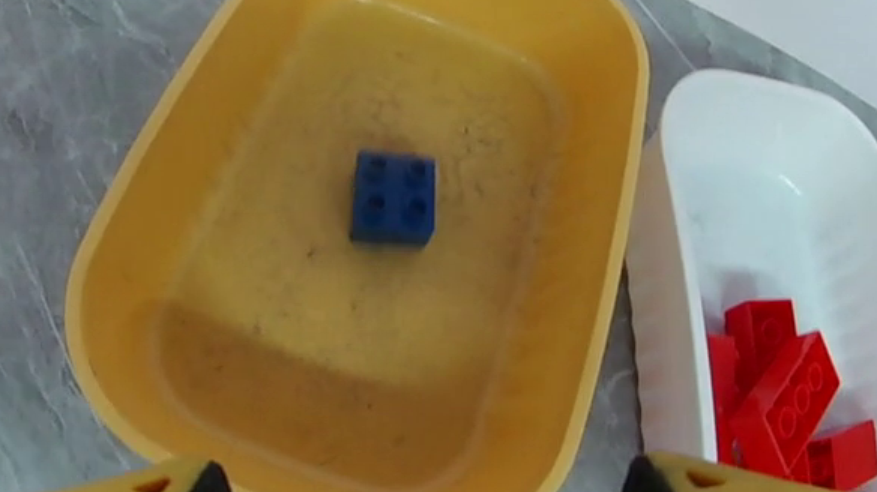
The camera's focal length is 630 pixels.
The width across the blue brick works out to 3 centimeters.
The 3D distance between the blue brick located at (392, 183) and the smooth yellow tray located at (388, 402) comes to 9 centimeters.
